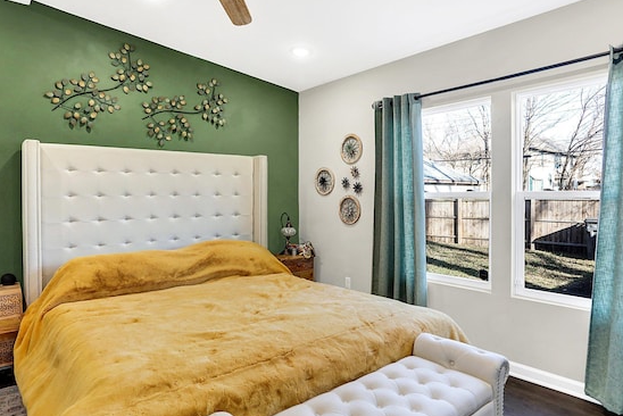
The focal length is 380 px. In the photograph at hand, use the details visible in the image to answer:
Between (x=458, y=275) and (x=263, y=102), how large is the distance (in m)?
2.70

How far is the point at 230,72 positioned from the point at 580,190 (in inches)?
129

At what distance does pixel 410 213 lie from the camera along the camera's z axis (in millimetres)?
3364

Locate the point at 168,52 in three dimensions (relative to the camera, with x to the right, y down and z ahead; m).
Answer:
(-1.34, -1.45, 3.58)

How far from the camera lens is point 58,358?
188cm

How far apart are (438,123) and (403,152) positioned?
49 centimetres

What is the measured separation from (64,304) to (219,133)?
2134 millimetres

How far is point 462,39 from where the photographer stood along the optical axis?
3.14m

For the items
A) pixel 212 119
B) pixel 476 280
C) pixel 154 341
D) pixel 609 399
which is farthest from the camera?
pixel 212 119

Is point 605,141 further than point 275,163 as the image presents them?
No

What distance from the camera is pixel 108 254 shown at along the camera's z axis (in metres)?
3.09

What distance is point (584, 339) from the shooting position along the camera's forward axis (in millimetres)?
2560

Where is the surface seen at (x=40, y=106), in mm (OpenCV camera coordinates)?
(-2104, -789, 2939)

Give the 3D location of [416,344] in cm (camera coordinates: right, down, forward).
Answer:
(57, 75, 210)

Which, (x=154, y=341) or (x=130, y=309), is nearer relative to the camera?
(x=154, y=341)

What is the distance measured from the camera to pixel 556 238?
286 cm

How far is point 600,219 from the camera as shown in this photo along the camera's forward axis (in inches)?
94.3

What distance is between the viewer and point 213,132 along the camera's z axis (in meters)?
3.89

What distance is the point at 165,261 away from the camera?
3034mm

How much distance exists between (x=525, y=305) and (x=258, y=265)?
2153mm

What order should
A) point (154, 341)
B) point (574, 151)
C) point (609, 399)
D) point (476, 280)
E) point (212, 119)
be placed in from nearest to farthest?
point (154, 341) → point (609, 399) → point (574, 151) → point (476, 280) → point (212, 119)

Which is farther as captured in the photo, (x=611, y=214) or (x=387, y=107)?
(x=387, y=107)

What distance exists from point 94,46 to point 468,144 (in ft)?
10.7
